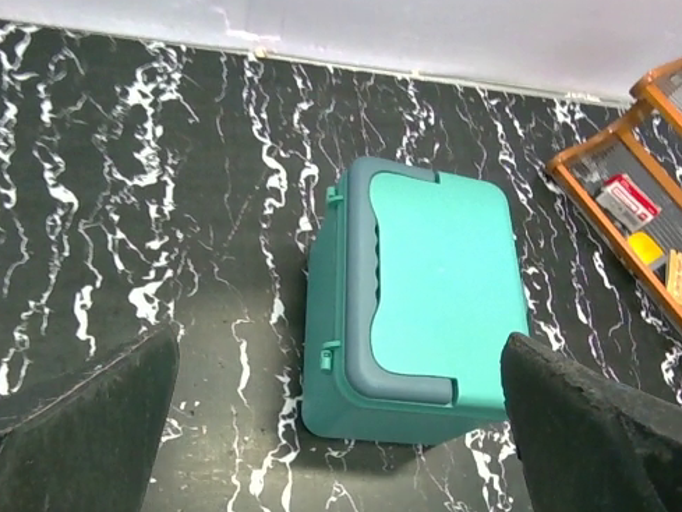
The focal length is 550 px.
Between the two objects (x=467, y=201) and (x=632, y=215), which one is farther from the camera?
(x=632, y=215)

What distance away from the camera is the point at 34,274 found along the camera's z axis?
49.1cm

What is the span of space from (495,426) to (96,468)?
0.507 m

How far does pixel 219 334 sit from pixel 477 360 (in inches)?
9.59

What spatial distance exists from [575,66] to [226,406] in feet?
2.384

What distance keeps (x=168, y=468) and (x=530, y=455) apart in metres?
0.393

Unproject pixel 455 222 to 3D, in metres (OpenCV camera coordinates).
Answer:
(0.096, -0.028, 0.458)

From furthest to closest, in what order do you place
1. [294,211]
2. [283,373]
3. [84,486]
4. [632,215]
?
1. [632,215]
2. [294,211]
3. [283,373]
4. [84,486]

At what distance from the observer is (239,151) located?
2.051 ft

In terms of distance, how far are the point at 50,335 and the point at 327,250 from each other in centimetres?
25.0

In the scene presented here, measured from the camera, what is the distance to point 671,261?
71.6 cm

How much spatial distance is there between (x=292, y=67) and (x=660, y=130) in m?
0.612

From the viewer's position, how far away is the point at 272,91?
2.251 ft

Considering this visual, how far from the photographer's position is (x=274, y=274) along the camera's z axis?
1.841 ft

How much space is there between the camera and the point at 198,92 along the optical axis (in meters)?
0.651

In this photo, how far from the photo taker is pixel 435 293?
0.418m

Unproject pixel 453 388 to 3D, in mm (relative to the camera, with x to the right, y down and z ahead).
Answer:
(80, 94, 386)

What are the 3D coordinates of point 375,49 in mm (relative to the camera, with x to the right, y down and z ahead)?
(48, -284, 759)

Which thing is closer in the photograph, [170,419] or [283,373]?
[170,419]

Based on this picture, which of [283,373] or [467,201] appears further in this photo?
[283,373]

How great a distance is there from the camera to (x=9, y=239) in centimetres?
50.0

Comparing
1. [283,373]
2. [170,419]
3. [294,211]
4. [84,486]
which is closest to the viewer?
[84,486]

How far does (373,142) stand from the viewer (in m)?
0.691
